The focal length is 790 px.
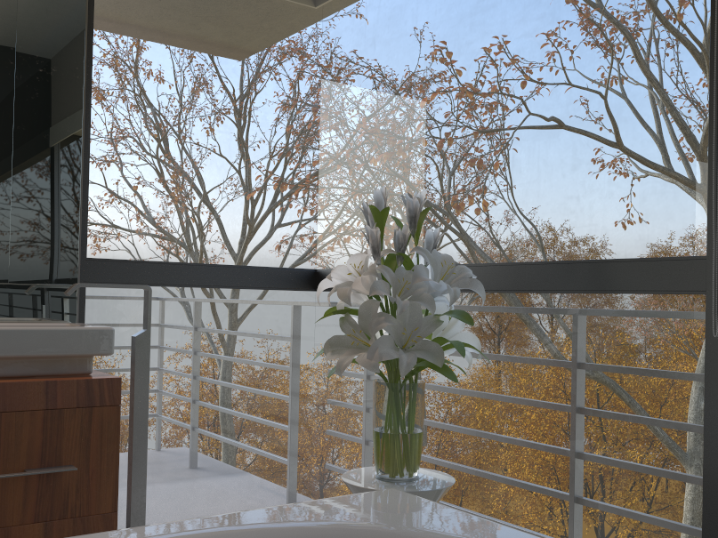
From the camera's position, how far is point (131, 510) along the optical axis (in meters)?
2.55

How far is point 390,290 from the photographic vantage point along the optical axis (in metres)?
2.11

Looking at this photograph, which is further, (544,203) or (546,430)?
(546,430)

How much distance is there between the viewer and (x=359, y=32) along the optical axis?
19.1ft

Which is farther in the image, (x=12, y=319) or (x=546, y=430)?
(x=546, y=430)

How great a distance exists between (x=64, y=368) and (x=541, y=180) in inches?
115

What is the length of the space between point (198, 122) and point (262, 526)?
4489 millimetres

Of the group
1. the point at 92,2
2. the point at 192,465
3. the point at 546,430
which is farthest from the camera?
the point at 546,430

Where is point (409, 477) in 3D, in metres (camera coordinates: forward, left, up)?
(2.07, -0.13, -0.55)

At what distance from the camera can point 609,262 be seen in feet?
6.97

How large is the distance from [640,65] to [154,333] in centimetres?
969

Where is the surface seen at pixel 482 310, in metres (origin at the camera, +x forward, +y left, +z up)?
(6.64, -1.04, -0.35)

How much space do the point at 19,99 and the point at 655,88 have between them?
11.9m

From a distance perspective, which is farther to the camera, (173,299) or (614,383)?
(614,383)

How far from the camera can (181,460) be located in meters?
8.39

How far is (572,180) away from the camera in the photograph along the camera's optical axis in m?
4.26

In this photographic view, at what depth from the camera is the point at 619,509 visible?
511 centimetres

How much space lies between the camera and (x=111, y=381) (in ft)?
7.68

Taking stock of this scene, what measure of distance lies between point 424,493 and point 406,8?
427cm

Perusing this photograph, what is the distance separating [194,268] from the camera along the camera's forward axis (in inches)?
119

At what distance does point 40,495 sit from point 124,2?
24.3ft

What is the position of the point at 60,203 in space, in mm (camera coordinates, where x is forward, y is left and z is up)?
(2719, 1024, 225)

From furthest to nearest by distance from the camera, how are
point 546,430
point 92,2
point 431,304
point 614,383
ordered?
point 546,430, point 614,383, point 92,2, point 431,304
